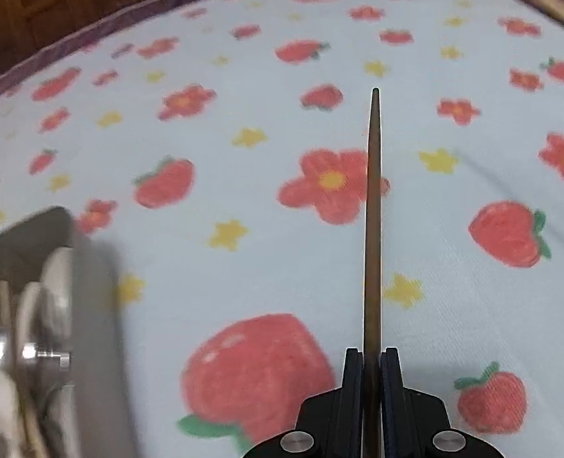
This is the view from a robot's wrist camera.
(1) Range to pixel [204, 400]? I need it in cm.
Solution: 19.3 centimeters
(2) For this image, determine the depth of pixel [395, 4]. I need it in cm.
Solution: 45.0 centimeters
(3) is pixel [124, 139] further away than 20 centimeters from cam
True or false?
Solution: true
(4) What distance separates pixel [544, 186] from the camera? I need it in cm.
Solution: 23.4 centimeters
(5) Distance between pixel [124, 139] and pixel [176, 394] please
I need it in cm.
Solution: 24.3 centimeters
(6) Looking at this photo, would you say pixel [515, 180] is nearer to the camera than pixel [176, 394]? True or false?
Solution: false
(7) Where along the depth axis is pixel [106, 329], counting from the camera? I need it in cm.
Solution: 21.0 centimeters
